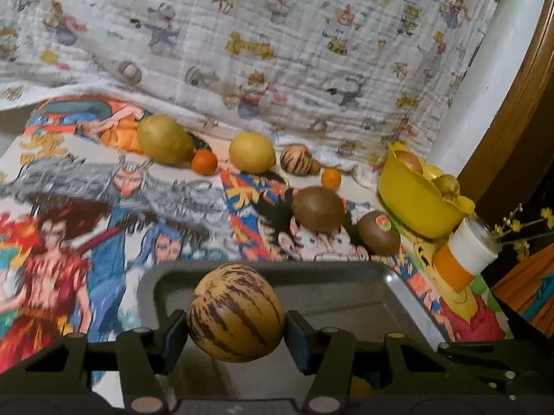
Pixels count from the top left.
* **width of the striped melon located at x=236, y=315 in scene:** 4 cm
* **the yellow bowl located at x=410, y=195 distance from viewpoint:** 43 cm
